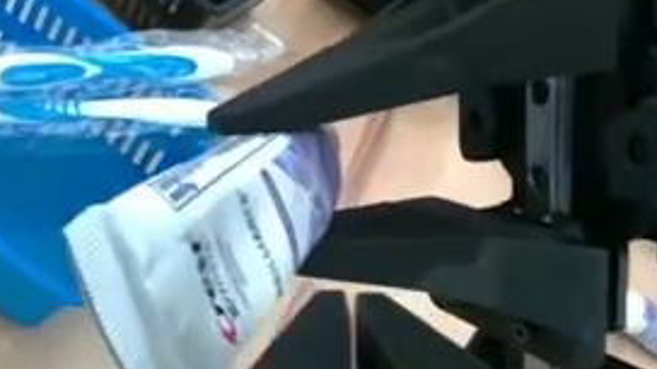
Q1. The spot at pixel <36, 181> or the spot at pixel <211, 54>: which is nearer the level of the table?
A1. the spot at pixel <36, 181>

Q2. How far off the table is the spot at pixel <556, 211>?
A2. ~173 mm

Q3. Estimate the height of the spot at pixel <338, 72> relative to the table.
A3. ~184 mm

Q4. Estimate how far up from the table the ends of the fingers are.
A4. ~190 mm

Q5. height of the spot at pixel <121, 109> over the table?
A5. ~53 mm

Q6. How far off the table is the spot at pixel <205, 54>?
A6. ~74 mm

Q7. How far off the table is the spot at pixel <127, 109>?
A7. ~54 mm

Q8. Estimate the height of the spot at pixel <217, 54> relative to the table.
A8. ~74 mm

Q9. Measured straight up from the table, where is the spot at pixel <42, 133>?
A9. ~33 mm

